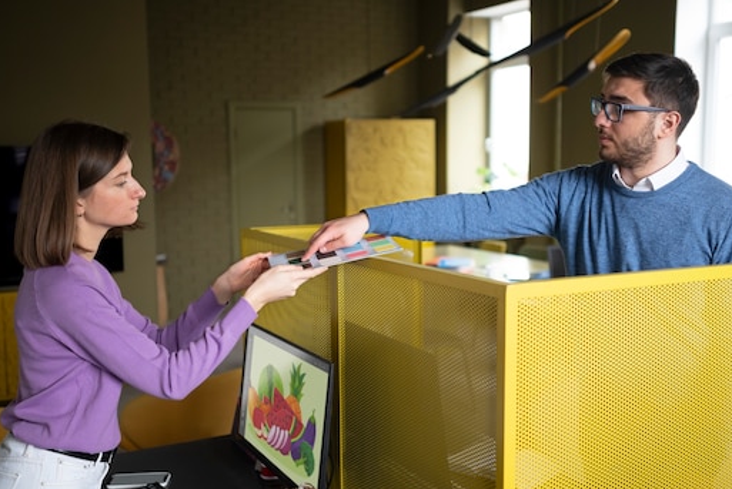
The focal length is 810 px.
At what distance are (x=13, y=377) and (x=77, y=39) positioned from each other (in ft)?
7.01

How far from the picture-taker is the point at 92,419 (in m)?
1.55

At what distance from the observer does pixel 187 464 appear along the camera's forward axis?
216cm

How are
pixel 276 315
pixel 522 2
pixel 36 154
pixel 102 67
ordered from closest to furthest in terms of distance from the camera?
pixel 36 154 → pixel 276 315 → pixel 102 67 → pixel 522 2

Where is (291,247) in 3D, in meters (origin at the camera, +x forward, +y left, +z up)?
(2.07, 0.19, -0.01)

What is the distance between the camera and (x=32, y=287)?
1.53m

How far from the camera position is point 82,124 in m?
1.55

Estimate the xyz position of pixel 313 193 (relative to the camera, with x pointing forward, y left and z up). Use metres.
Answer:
(8.40, 0.54, 0.53)

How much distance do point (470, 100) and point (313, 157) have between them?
1703mm

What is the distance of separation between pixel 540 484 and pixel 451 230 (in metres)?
0.67

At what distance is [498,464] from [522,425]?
0.24 ft

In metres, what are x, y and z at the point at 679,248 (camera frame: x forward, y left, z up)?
(1.70, -0.66, -0.01)

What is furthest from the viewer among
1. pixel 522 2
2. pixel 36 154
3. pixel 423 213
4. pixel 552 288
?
pixel 522 2

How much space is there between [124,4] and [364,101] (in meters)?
3.56

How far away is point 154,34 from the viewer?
7495 millimetres

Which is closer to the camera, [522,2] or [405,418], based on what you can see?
[405,418]

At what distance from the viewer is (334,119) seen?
8.41 m

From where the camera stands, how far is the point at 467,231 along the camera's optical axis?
1850mm

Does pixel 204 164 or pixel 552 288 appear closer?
pixel 552 288

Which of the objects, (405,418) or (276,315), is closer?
(405,418)

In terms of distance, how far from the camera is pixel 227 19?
307 inches

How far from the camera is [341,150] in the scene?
792cm

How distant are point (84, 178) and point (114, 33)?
13.5ft
